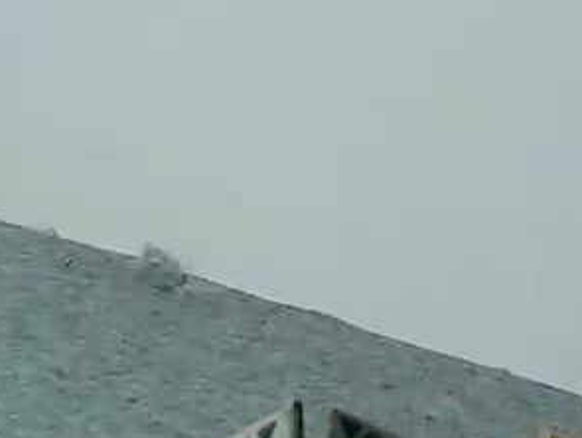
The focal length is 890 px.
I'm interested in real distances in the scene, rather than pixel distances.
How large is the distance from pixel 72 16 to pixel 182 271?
0.152 metres

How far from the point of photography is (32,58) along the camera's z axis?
1.704 feet

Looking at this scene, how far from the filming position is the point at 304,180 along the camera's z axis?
500 millimetres

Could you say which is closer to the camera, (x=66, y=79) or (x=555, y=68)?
(x=555, y=68)

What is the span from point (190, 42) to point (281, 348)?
170mm

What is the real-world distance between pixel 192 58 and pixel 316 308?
15.8 centimetres

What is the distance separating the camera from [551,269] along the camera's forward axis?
478 millimetres

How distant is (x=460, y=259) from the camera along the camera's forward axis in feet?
1.609

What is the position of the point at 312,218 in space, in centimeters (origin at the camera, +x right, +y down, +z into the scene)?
(1.2, -0.1, 50.7)

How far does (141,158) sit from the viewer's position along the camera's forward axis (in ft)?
1.715

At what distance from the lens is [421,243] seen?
494 mm

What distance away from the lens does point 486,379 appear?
493 mm

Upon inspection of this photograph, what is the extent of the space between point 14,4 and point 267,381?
246 mm

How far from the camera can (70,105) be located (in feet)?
1.718

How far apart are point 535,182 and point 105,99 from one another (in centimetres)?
24.1

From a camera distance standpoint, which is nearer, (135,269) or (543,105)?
(543,105)

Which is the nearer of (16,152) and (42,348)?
(42,348)

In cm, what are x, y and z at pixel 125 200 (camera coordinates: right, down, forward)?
(-9.6, -1.0, 53.6)

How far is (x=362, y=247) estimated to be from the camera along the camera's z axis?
0.505 meters

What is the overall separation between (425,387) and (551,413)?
0.238ft

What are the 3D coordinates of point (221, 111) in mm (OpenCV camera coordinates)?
(-37, -58, 498)
